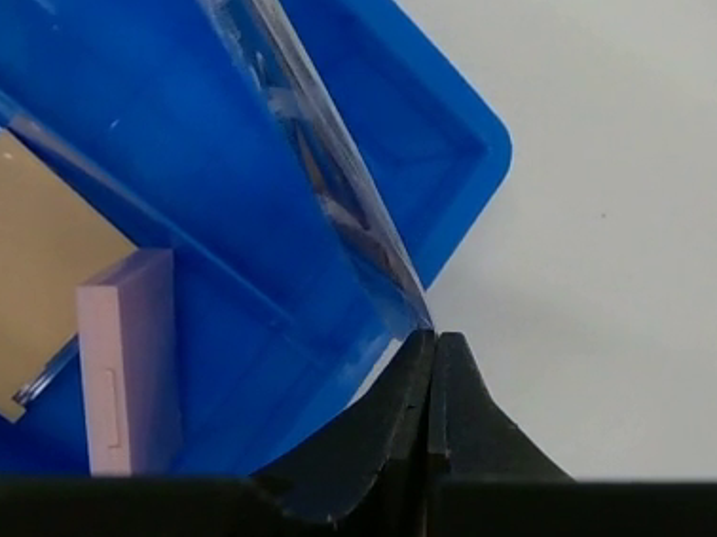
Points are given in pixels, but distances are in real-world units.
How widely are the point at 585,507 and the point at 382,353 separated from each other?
0.666 ft

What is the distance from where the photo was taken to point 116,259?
26.7 centimetres

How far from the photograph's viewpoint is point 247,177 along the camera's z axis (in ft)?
0.963

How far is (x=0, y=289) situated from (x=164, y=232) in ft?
0.177

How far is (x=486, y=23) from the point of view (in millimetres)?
336

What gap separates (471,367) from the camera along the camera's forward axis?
0.121 meters

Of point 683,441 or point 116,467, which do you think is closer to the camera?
point 116,467

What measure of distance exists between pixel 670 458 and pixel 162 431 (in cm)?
27.8

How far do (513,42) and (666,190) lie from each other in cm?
12.2

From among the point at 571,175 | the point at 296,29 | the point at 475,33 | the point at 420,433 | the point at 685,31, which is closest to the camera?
the point at 420,433

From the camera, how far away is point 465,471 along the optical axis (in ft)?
0.258

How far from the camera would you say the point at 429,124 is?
25.6 centimetres

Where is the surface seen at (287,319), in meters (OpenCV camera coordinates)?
(-0.026, 0.019, 0.290)

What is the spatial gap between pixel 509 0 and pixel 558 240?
0.117m

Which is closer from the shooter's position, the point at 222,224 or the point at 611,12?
the point at 222,224

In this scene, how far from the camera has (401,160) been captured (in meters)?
0.293

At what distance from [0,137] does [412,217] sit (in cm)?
13.3

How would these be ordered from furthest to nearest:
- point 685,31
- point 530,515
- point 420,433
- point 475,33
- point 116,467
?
point 685,31 > point 475,33 > point 116,467 > point 420,433 > point 530,515

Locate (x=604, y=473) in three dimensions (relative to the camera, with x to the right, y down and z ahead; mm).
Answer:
(128, 107, 377)

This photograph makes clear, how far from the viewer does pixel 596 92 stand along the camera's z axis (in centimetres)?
36.4

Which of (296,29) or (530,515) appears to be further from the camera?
(296,29)

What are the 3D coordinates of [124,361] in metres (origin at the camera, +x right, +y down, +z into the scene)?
(-0.066, 0.026, 0.223)

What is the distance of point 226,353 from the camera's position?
11.45 inches
